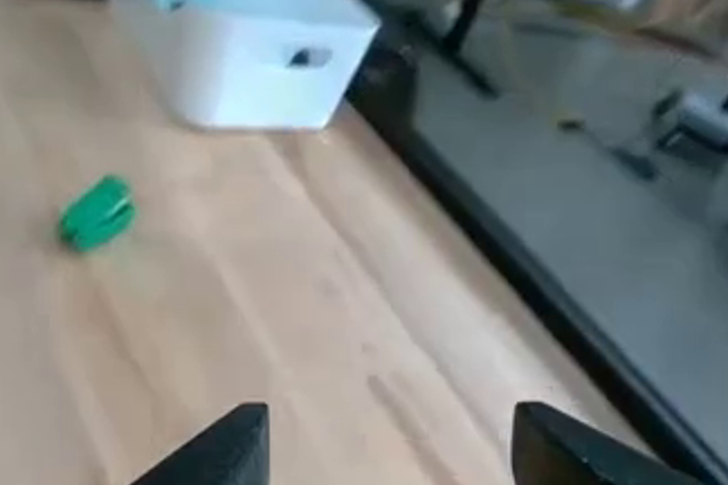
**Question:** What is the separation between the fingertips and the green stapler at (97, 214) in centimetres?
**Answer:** 28.2

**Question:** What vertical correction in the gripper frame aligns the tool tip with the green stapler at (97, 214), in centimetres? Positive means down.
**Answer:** 2.8

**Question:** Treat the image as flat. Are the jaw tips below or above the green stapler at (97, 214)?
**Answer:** below

